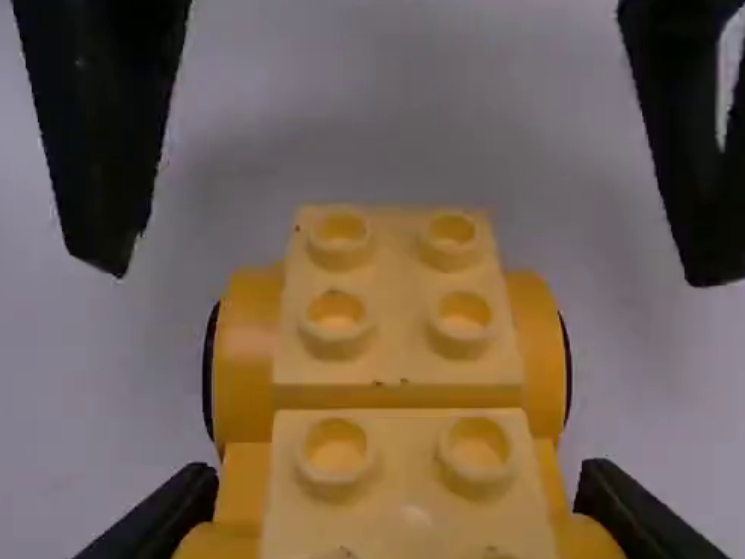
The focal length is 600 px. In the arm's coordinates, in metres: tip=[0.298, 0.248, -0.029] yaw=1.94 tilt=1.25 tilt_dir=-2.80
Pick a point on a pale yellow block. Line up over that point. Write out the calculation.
Pale yellow block: pixel (375, 529)
Where the gripper would land: (406, 497)
Offset right in the image ~ -0.006 m
Offset up in the image ~ -0.015 m
Image right, in the arm's axes = (cos(yaw), sin(yaw)) = (cos(1.94), sin(1.94)) = (-0.361, 0.933)
Image up, in the arm's axes = (-sin(yaw), cos(yaw)) = (-0.933, -0.361)
Move = offset right * image right + offset up * image up = -0.006 * (-0.361, 0.933) + (-0.015) * (-0.933, -0.361) = (0.016, 0.000) m
New position = tip + move = (0.298, 0.248) + (0.016, 0.000) = (0.314, 0.248) m
Distance to move = sqrt(0.016**2 + 0.000**2) = 0.016 m
Lined up already (within 0.02 m)? 0.016 < 0.02, so yes
